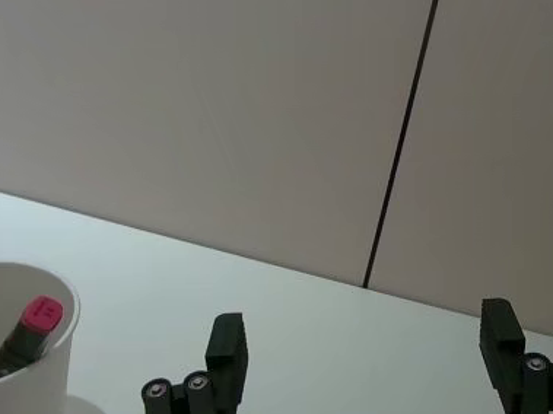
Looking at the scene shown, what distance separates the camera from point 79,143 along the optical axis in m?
0.536

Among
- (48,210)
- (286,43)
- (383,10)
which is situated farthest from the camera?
(48,210)

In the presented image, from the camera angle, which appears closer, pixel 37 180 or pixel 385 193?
pixel 385 193

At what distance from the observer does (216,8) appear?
44.1cm

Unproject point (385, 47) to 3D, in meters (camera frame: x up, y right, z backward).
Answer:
(0.121, 0.083, -0.421)

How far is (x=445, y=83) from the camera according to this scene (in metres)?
0.421

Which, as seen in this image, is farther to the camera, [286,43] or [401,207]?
[401,207]

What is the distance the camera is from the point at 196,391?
149mm

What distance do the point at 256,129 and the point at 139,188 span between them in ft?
0.431

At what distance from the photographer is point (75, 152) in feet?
1.777

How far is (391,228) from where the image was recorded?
0.496m

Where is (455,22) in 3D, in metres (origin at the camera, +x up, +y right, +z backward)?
(0.134, 0.130, -0.397)

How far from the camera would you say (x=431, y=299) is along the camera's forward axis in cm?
52.0

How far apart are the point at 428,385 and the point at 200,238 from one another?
0.242m

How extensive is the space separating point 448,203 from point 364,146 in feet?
0.282

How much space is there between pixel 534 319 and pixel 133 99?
0.402 m

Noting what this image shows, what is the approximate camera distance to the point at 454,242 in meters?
0.485

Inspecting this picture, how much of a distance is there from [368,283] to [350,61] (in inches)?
8.18

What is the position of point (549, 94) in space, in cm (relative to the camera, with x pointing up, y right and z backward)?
(8.4, 20.3, -40.1)

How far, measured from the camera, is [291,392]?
16.60 inches

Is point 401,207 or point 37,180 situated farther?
point 37,180

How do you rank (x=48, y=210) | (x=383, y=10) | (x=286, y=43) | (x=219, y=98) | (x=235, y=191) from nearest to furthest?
(x=383, y=10)
(x=286, y=43)
(x=219, y=98)
(x=235, y=191)
(x=48, y=210)

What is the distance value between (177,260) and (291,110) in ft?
0.562
